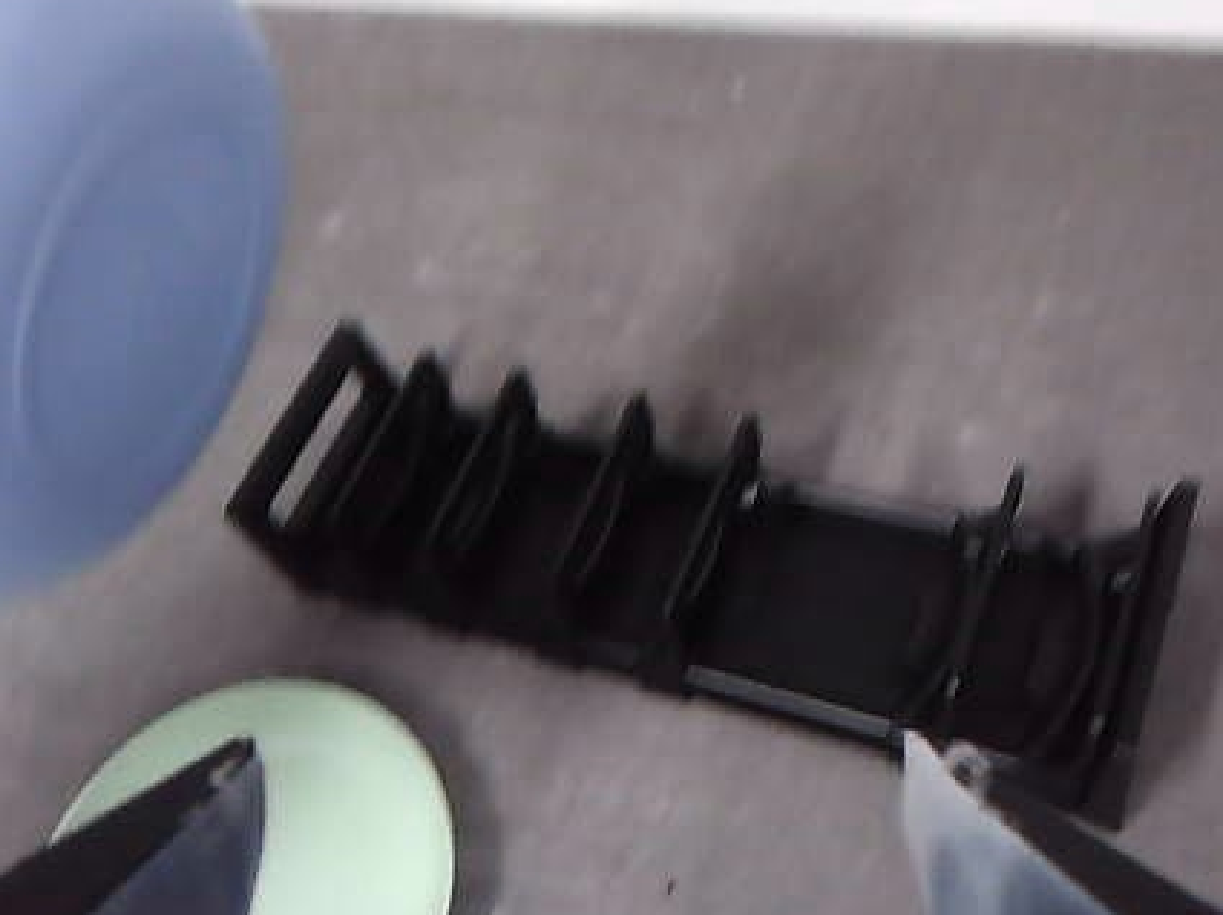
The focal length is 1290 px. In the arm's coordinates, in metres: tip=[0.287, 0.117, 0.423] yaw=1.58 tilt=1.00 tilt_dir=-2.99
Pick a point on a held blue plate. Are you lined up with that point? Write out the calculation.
Held blue plate: at (27, 286)
Spot straight below the gripper: below the picture
Offset right in the picture ≈ -0.170 m
Offset up in the picture ≈ 0.186 m
Picture right, in the arm's axes = (cos(yaw), sin(yaw)) = (cos(1.58), sin(1.58)) = (-0.009, 1.000)
Picture up, in the arm's axes = (-sin(yaw), cos(yaw)) = (-1.000, -0.009)
Move = offset right × picture right + offset up × picture up = -0.170 × (-0.009, 1.000) + 0.186 × (-1.000, -0.009) = (-0.184, -0.172) m
Goal = tip + move = (0.287, 0.117) + (-0.184, -0.172) = (0.103, -0.055) m
Length of the move = √((-0.184)² + (-0.172)²) = 0.252 m
Lined up (within 0.02 m)? 0.252 ≥ 0.02, so no
